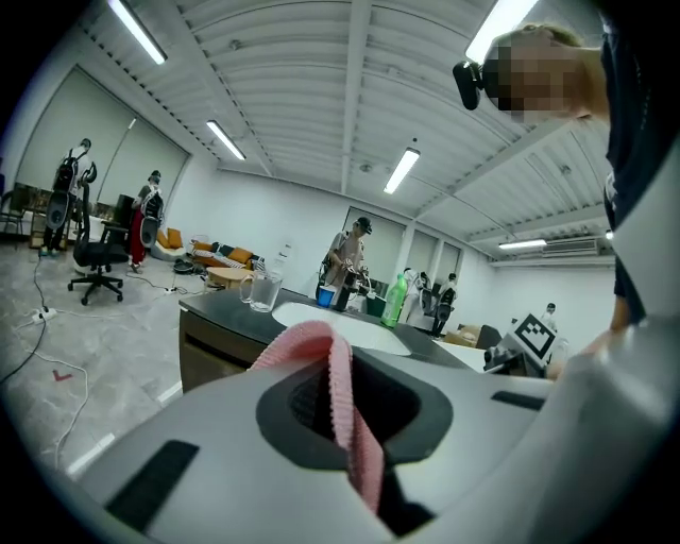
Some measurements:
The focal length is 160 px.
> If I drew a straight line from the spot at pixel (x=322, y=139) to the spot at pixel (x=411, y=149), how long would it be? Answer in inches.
59 inches
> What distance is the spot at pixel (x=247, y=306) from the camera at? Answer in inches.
15 inches
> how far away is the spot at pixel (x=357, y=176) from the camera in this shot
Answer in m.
3.03 meters
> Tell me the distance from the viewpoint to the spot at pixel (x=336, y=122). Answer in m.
1.79 meters
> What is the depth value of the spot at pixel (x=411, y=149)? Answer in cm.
159 centimeters
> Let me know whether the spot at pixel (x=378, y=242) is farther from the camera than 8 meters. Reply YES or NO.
NO
